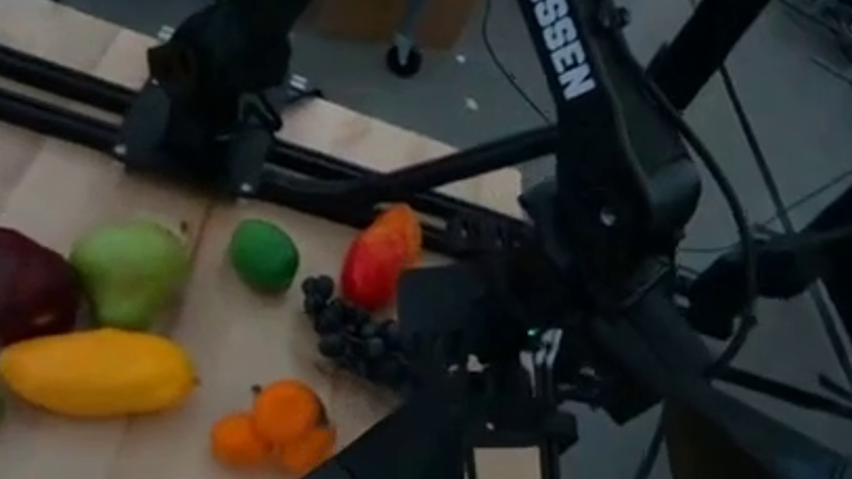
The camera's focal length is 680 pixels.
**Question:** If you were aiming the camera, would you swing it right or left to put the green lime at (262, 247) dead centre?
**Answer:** left

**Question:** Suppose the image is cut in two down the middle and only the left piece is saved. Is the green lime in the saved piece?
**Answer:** yes

